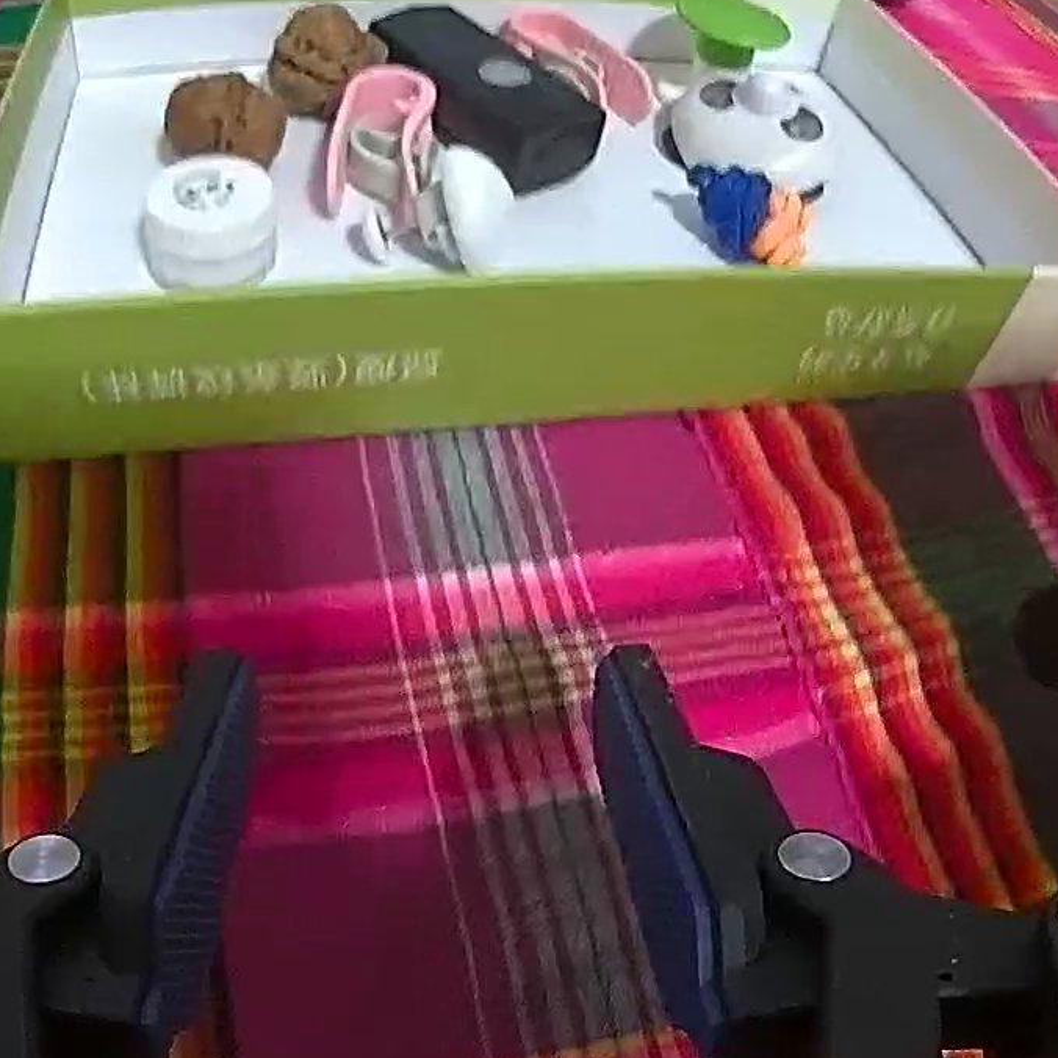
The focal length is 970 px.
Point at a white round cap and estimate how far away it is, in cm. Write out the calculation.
Pixel: (207, 221)
Opposite edges: (140, 221), (276, 221)
Span in the image = 276 - 140 = 136 px
Real span ≈ 2.7 cm
Distance = focal length · real span / span in the image = 970 · 2.7 / 136 = 19.3 cm
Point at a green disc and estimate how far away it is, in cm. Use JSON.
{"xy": [731, 22], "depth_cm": 23.9}
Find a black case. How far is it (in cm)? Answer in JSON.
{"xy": [489, 93], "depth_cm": 21.3}
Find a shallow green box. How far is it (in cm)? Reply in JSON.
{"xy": [504, 367], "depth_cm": 16.0}
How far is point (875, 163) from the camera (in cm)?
24.9
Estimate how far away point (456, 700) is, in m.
0.139
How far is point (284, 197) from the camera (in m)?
0.213
